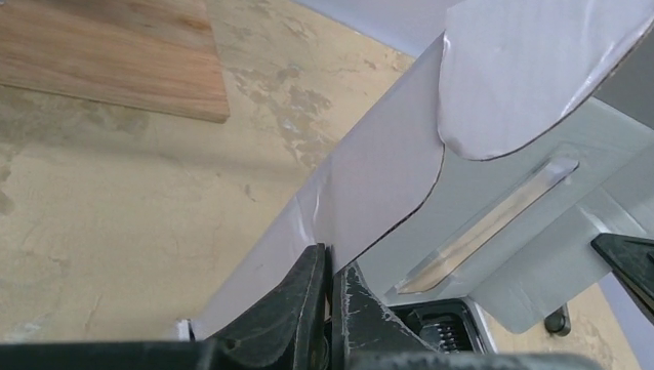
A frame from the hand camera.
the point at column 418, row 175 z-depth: 11.4 cm
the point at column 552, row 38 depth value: 9.6 cm
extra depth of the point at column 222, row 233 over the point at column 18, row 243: 8.2 cm
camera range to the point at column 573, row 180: 28.3 cm
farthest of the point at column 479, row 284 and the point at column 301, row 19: the point at column 301, row 19
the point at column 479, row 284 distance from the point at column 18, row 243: 34.3 cm
